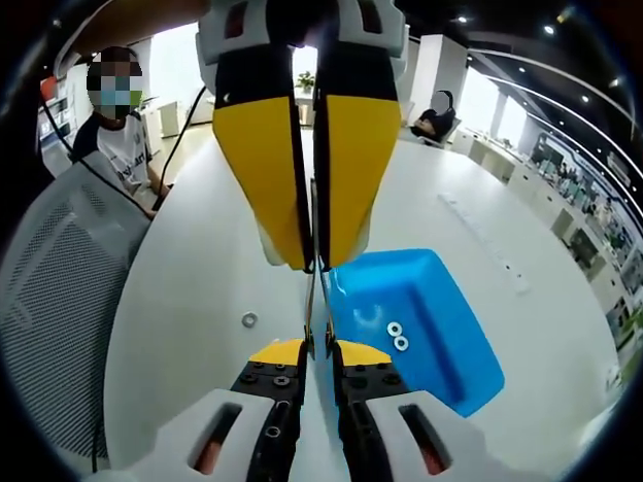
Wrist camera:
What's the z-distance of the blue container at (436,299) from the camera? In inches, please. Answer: roughly 8.0 in
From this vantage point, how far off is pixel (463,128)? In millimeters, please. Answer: roughly 2575 mm
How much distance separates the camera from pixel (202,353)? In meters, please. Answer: roughly 0.155 m
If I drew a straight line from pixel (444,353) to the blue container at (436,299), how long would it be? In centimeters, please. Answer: roughly 6.0 cm
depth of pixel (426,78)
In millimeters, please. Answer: roughly 2791 mm
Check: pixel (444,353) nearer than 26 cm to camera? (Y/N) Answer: Y
